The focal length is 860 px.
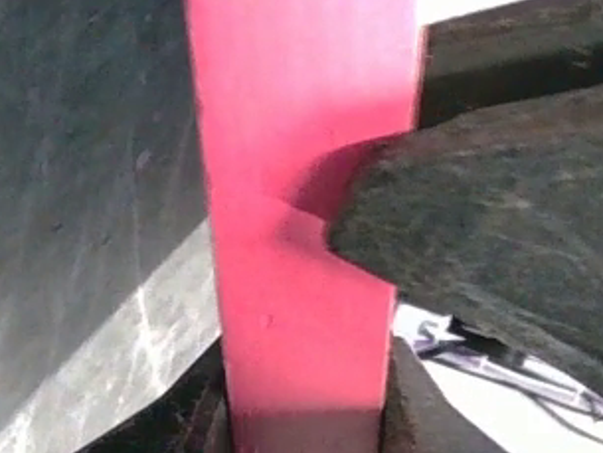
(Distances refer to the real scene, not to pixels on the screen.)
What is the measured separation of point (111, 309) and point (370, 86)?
23.6 cm

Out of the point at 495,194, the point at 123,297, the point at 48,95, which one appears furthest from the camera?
the point at 123,297

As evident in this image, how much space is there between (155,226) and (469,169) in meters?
0.248

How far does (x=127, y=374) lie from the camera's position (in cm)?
32.7

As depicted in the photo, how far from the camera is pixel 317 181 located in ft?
0.283

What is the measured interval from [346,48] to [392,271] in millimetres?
22

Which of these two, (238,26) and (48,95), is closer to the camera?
(238,26)

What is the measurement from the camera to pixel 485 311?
85mm

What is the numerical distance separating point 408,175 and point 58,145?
0.616ft

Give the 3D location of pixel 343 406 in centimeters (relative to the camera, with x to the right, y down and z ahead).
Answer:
(0.5, 2.3, 10.8)

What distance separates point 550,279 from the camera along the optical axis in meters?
0.081

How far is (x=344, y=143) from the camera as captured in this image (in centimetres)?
8.3

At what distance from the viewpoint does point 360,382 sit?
0.105 m

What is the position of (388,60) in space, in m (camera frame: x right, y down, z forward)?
(0.008, -0.015, 0.077)

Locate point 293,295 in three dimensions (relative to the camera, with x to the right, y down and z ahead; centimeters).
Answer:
(-0.1, 0.8, 9.6)

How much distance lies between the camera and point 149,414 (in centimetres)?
10.3

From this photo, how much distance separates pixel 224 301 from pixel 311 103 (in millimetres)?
28

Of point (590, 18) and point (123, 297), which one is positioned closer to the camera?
point (590, 18)

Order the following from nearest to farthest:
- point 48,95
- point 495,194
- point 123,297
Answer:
point 495,194, point 48,95, point 123,297

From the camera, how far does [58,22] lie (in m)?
0.230

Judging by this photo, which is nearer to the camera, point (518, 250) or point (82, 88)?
point (518, 250)

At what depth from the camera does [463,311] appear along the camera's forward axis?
0.086 metres

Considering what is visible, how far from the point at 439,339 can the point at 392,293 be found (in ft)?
2.714
